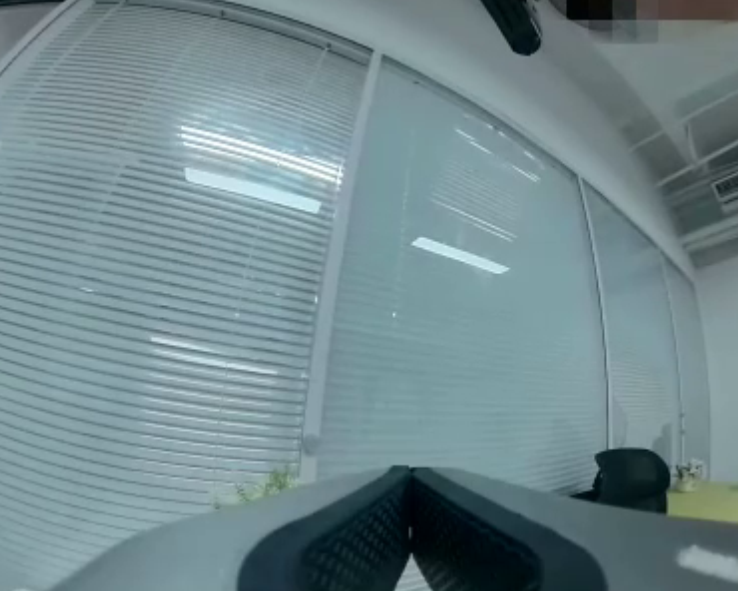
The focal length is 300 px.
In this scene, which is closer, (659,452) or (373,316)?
(373,316)

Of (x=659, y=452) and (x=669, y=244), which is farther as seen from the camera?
(x=669, y=244)

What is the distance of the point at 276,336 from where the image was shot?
1.911 feet

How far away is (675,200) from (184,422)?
158.07 inches

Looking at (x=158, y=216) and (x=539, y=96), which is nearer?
(x=158, y=216)

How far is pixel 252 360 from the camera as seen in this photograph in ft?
1.814

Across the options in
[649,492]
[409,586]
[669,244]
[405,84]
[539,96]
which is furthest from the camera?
[669,244]

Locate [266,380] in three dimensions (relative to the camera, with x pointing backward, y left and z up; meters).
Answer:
(-0.550, 0.198, -0.158)

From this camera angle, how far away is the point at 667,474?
0.576m

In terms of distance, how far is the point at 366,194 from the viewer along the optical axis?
0.753 metres

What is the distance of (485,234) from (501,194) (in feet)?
0.702

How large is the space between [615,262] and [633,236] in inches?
18.29

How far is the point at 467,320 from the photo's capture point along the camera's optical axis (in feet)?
2.475

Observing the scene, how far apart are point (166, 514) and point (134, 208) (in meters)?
0.587

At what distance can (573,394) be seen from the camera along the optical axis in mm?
830

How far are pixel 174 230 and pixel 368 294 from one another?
0.429 m

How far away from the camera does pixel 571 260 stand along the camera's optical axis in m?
1.027

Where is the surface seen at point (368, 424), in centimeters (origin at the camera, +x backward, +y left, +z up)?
(-58.7, 0.6, -26.5)

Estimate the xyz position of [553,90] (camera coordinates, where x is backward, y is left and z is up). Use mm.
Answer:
(-1504, -1104, 1317)

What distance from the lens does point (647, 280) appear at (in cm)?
133.6

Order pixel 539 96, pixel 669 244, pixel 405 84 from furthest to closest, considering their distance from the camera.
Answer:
pixel 669 244
pixel 539 96
pixel 405 84

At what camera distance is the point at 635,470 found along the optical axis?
24.06 inches

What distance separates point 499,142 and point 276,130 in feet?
2.739
